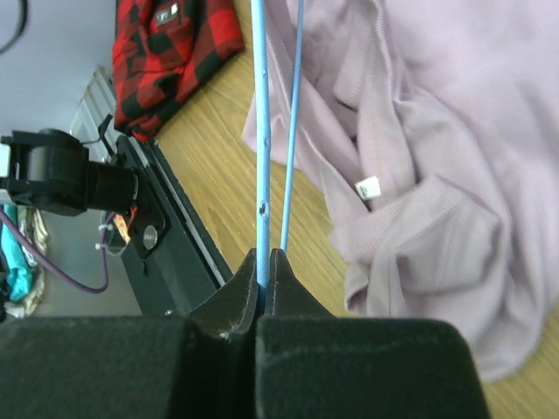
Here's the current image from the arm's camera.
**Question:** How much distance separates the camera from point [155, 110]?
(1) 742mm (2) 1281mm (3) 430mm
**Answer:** 3

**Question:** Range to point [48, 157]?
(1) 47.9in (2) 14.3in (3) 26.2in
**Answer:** 2

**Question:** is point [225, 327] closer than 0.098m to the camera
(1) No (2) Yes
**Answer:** 2

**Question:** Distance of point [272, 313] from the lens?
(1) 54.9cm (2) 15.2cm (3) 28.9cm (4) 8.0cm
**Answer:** 4

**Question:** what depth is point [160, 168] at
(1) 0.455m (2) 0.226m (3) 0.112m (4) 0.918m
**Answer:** 1

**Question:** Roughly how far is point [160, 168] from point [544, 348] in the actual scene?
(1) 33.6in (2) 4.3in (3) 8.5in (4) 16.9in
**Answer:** 4

